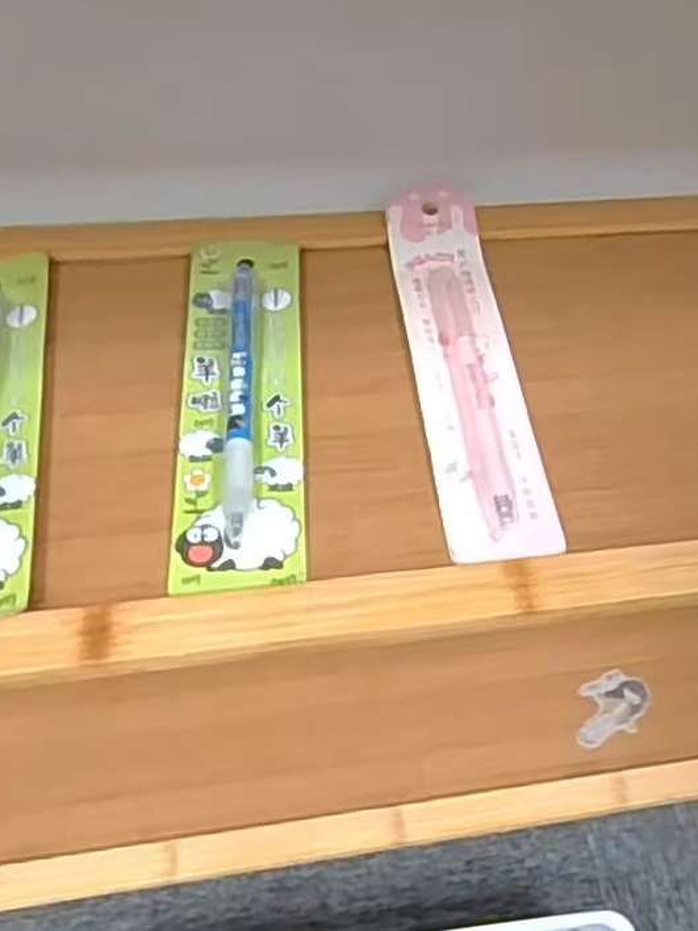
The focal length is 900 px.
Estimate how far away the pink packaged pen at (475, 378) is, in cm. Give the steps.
Edges: (420, 192), (511, 559)
Physical span parallel to the image plane ≈ 16.5 cm
Apparent span = √((511 − 420)² + (559 − 192)²) = 378 px
Depth = focal length × physical span / apparent span = 900 × 16.5 / 378 = 39.3 cm
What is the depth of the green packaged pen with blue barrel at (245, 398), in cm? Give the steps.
Edges: (237, 242), (237, 589)
Physical span parallel to the image plane ≈ 14.3 cm
Apparent span = 589 − 242 = 347 px
Depth = focal length × physical span / apparent span = 900 × 14.3 / 347 = 37.1 cm
